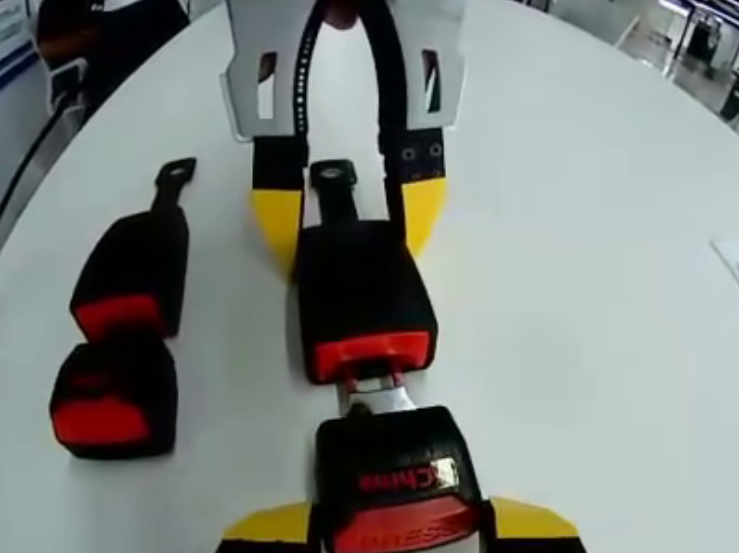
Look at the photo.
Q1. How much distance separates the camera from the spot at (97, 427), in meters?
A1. ~0.111 meters

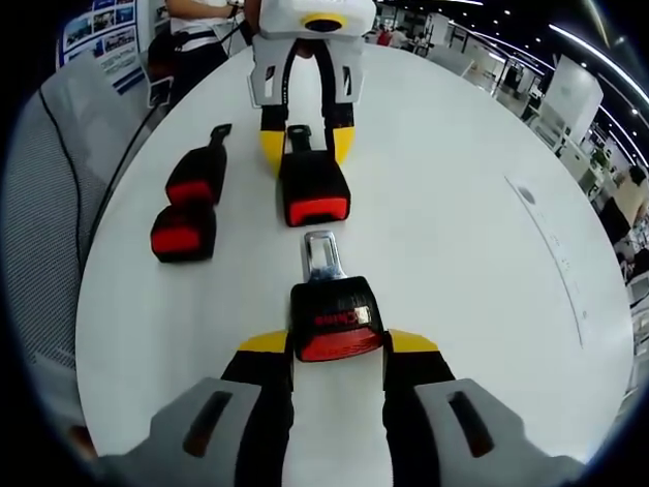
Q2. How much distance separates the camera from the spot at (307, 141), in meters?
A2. ~0.228 meters

